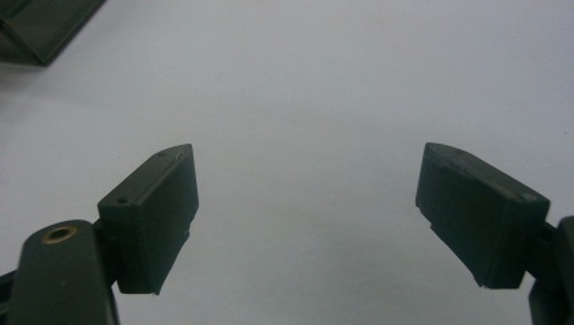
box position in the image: column 33, row 27
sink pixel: Not in frame
